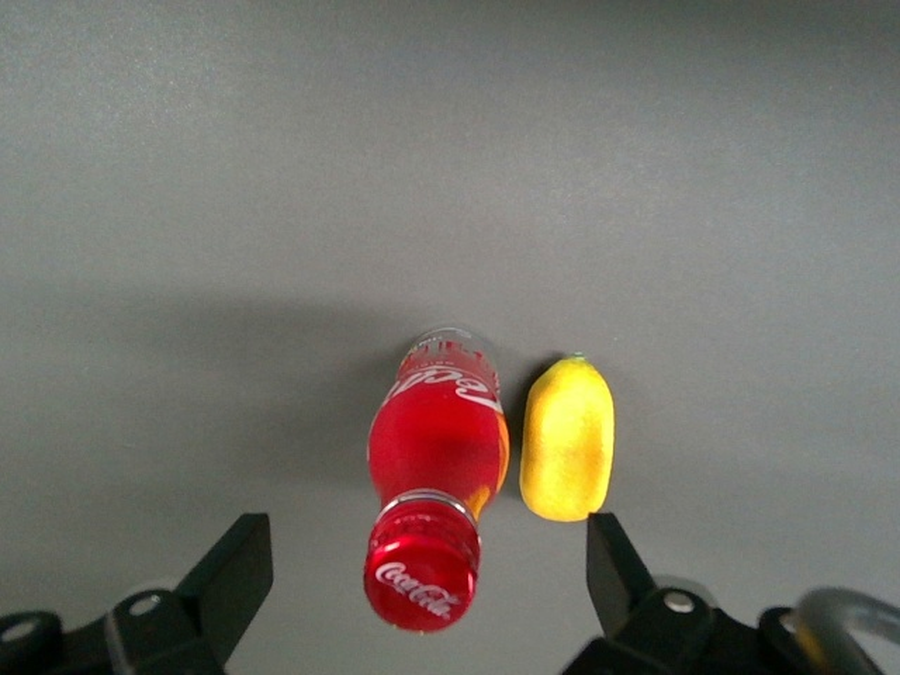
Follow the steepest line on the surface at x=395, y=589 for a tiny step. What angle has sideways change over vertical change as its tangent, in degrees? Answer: 87 degrees
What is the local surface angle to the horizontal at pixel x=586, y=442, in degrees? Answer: 2 degrees
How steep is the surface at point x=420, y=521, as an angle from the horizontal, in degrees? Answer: 75 degrees
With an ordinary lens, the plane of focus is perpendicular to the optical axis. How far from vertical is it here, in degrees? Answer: 78 degrees
